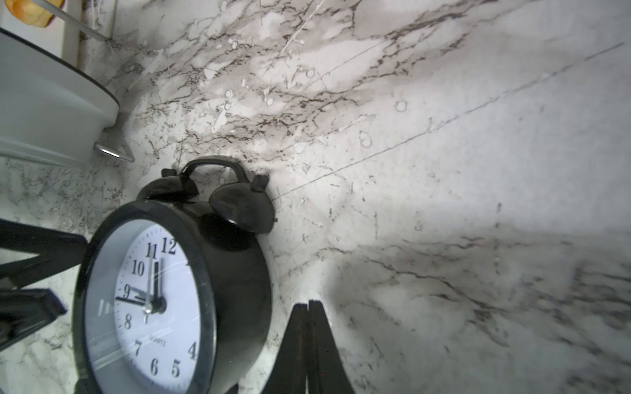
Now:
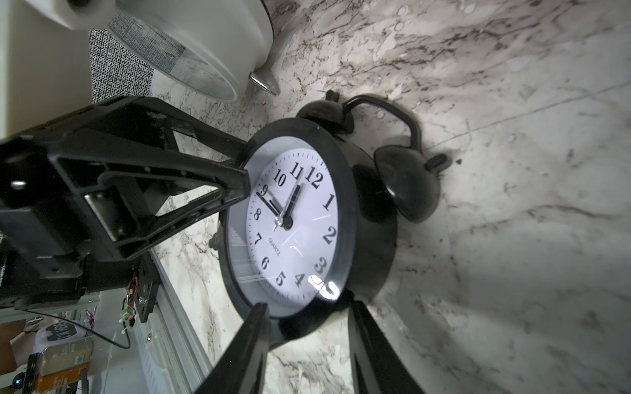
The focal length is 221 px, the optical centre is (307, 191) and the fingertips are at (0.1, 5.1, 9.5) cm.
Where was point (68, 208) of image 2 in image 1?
out of view
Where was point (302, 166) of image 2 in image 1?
[154, 243]
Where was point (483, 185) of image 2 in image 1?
[291, 237]
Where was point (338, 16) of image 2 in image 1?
[180, 87]
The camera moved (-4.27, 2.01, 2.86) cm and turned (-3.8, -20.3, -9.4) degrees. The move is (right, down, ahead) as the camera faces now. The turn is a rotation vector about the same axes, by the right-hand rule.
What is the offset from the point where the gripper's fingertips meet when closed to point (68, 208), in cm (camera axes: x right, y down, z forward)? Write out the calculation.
Same point in image 1: out of view, so can't triangulate
Depth ~ 10.7 cm
Right of the camera = (x - centre x) * depth / focal length = (68 - 307) * 10.7 / 221 = -11.6 cm
Down from the camera = (y - centre y) * depth / focal length = (208 - 191) * 10.7 / 221 = 0.8 cm
Offset = (right, down, depth) - fingertips = (-11.6, 0.8, 10.7) - (0.1, 5.1, 9.5) = (-11.7, -4.3, 1.2) cm
Between the fingers? no
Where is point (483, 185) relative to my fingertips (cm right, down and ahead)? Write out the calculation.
Same point in image 1: (291, 237)
Lens distortion: small
With the camera's turn undone = (291, 237) rotated by (3.8, 20.3, 9.4) degrees = (364, 226)
Disparity in x = 364 - 483 = -119 px
Pixels from centre = 364 - 307 = 57 px
Depth = (focal length * move right - pixels from centre * move ahead) / disparity = (221 * (-4.27) - 57 * 2.86) / (-119) = (-943.67 - 163.02) / (-119) = -1106.69 / (-119) = 9.3 cm
Right of the camera = (x - centre x) * depth / focal length = (483 - 307) * 9.3 / 221 = 7.4 cm
Down from the camera = (y - centre y) * depth / focal length = (185 - 191) * 9.3 / 221 = -0.3 cm
Offset = (right, down, depth) - fingertips = (7.4, -0.3, 9.3) - (0.1, 5.1, 9.5) = (7.3, -5.4, -0.2) cm
Between the fingers? no
